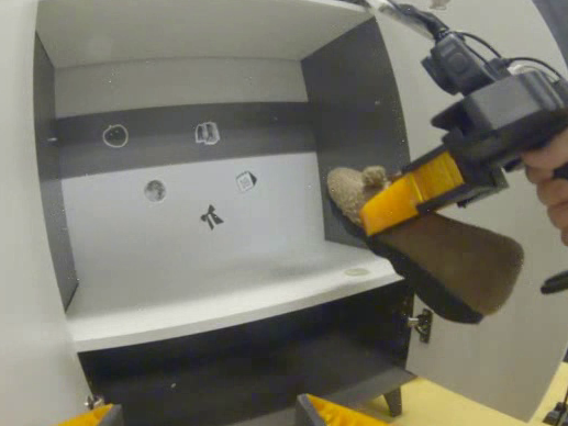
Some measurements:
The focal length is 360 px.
[INFO] pixel (x=336, y=86) range from camera (metres): 0.671
[INFO] pixel (x=331, y=107) range from camera (metres): 0.696
[INFO] distance between pixel (x=176, y=190) and pixel (x=336, y=86) (metres): 0.400
[INFO] depth to pixel (x=140, y=259) (metres): 0.594
[INFO] pixel (x=331, y=107) to pixel (x=126, y=161) straight line (metres): 0.423
[INFO] Euclidean pixel (x=140, y=259)–pixel (x=164, y=259) (metres): 0.047
